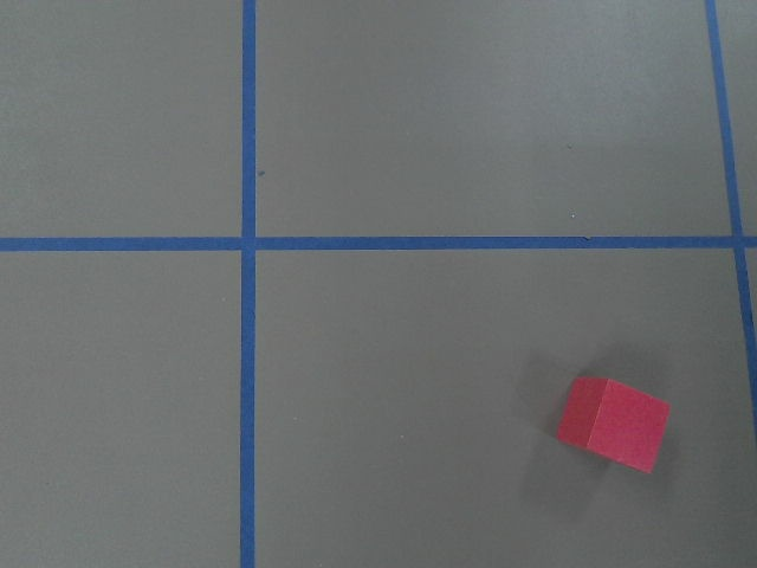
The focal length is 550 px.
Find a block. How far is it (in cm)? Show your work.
Pixel: (613, 420)
Opposite edges: (602, 455), (627, 386)
Apparent size = sqrt((627 - 602)**2 + (455 - 386)**2) = 73 px
True size ~ 5.1 cm
Depth = focal length * true size / apparent size = 550 * 5.1 / 73 = 38.4 cm
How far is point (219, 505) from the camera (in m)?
0.392
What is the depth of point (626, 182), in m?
0.457
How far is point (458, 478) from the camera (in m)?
0.413
